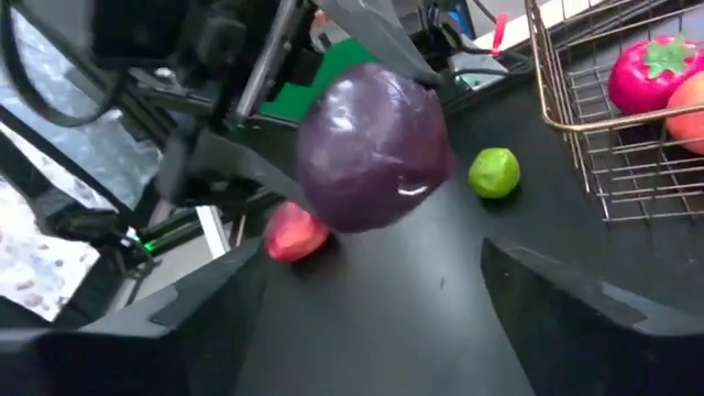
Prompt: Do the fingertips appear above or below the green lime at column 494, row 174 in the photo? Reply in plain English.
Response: In the photo, the fingertips are below the green lime at column 494, row 174.

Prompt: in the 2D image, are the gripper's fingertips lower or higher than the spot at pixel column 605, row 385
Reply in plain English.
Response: The gripper's fingertips are higher in the 2D image.

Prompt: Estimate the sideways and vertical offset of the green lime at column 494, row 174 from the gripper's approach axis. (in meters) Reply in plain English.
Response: You'd move 0.124 m right and 0.045 m down.

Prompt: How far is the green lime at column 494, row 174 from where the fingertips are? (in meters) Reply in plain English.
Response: Approximately 0.264 m.

